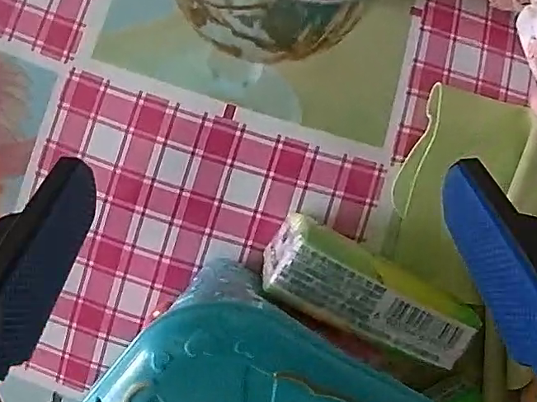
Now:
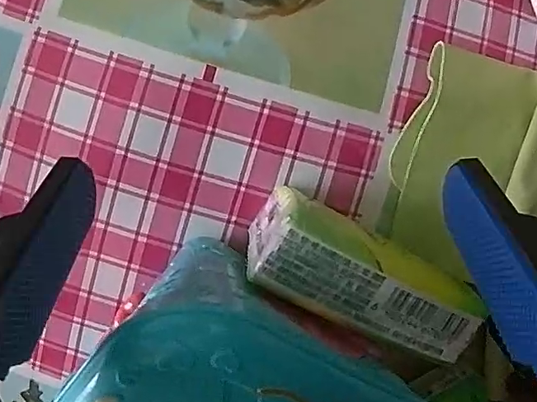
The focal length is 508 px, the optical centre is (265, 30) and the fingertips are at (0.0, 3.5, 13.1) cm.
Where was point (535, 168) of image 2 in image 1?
[528, 196]
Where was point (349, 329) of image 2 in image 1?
[353, 336]
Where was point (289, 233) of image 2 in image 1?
[301, 249]
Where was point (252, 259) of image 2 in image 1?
[267, 275]
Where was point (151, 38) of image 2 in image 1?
[176, 79]
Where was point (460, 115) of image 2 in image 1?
[457, 147]
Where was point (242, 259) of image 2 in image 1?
[258, 277]
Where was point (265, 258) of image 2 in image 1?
[279, 271]
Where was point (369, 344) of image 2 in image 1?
[371, 351]
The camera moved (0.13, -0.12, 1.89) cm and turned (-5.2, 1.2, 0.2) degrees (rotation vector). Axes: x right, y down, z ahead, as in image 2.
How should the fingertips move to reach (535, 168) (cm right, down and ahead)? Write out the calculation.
Same point in image 1: (528, 196)
Lens distortion: large, but it has little effect on this depth
Corrected for the turn = (528, 196) rotated by (5.2, -1.2, -0.2) degrees = (509, 144)
Disparity in x = 509 − 535 = -26 px
Pixels from centre = 509 − 265 = 244 px
Depth = (focal length × move right − pixels from centre × move ahead) ÷ disparity = (508 × 0.13 − 244 × 1.89) ÷ (-26) = (66.04 − 461.16) ÷ (-26) = -395.12 ÷ (-26) = 15.2 cm
Right of the camera ≈ 9.3 cm
Down from the camera ≈ 4.7 cm
Offset = (right, down, depth) − fingertips = (9.3, 4.7, 15.2) − (0.0, 3.5, 13.1) = (9.3, 1.2, 2.1) cm
Between the fingers? no
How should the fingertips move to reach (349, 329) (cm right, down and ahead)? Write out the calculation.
Same point in image 1: (353, 336)
Lens distortion: too large to triangulate
Estimated depth ≈ 11.1 cm
Right of the camera ≈ 2.1 cm
Down from the camera ≈ 7.6 cm
Offset = (right, down, depth) − fingertips = (2.1, 7.6, 11.1) − (0.0, 3.5, 13.1) = (2.1, 4.1, -2.0) cm
Between the fingers? no
